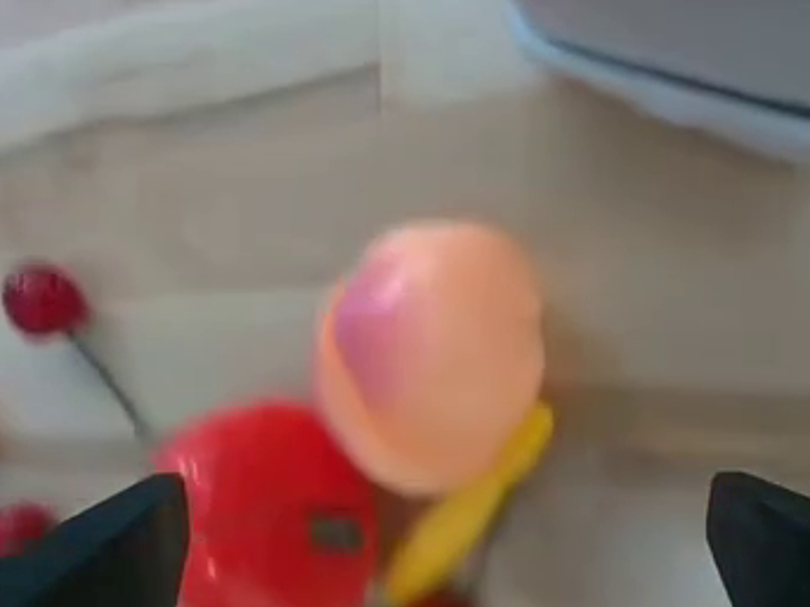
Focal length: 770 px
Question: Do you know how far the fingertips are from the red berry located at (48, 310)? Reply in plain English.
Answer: The distance from the fingertips to the red berry located at (48, 310) is 6.9 inches.

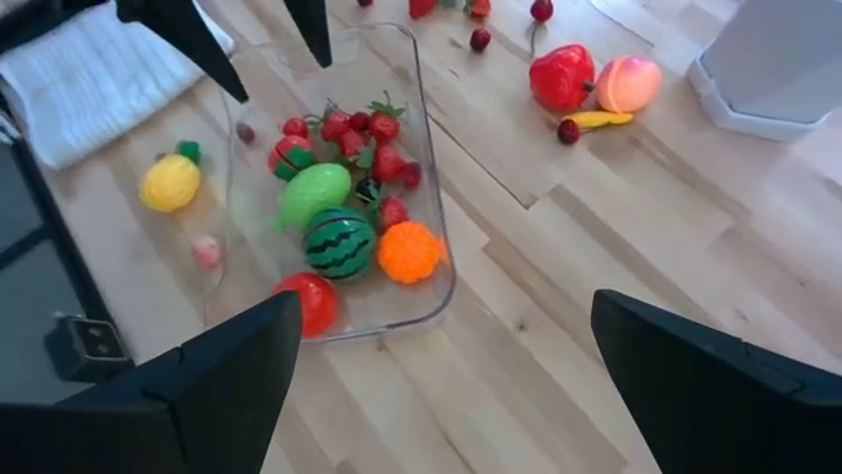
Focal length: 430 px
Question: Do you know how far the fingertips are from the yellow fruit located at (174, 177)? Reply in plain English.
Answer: The distance from the fingertips to the yellow fruit located at (174, 177) is 15.4 inches.

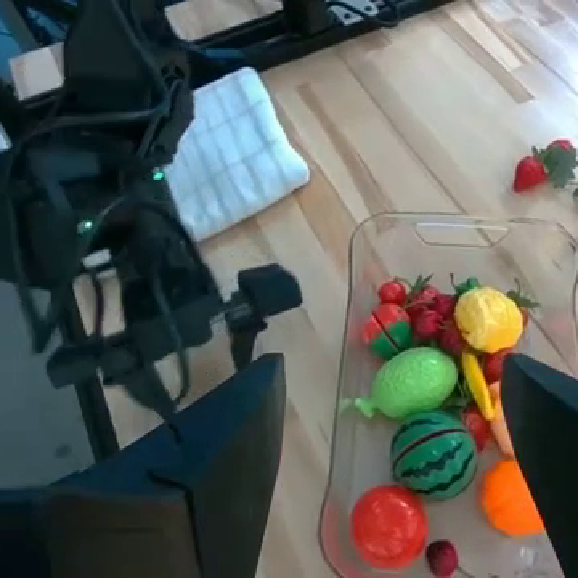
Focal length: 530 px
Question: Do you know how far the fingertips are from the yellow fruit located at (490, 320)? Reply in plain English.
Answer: The distance from the fingertips to the yellow fruit located at (490, 320) is 12.0 inches.

